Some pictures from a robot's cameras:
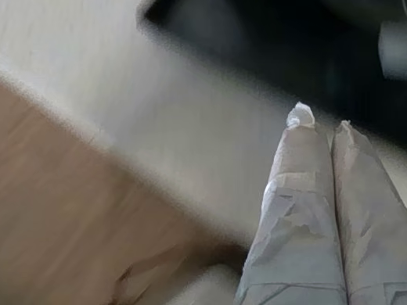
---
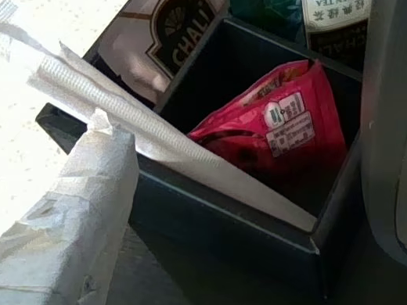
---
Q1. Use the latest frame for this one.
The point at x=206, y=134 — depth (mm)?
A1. 209mm

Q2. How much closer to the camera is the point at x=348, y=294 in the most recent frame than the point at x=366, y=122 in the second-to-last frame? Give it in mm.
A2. 95mm

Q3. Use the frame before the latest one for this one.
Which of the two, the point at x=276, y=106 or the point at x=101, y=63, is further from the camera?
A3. The point at x=101, y=63

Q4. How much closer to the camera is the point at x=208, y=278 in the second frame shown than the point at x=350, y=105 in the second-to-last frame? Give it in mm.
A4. 82mm

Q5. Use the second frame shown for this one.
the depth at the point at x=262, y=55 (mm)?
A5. 223mm

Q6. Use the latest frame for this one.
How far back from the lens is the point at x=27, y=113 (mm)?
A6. 319mm

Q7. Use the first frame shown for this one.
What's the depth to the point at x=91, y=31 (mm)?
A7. 411mm

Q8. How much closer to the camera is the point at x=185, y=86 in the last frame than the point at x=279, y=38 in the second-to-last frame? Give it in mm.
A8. 124mm

